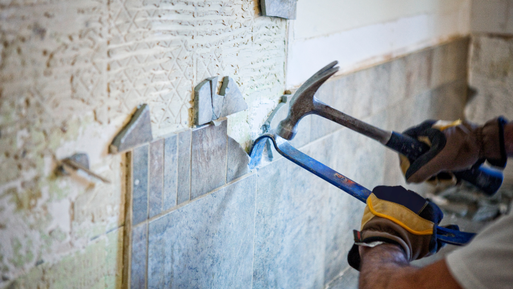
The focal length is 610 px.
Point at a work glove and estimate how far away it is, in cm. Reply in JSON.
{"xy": [398, 224], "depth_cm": 80.6}
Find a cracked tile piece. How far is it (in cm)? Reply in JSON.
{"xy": [140, 185], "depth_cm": 77.0}
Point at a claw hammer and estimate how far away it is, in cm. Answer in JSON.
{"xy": [384, 136], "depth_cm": 91.3}
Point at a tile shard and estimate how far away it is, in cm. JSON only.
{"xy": [134, 131], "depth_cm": 74.8}
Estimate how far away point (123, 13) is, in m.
0.718
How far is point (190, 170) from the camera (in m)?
0.836
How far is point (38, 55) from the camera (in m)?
0.655
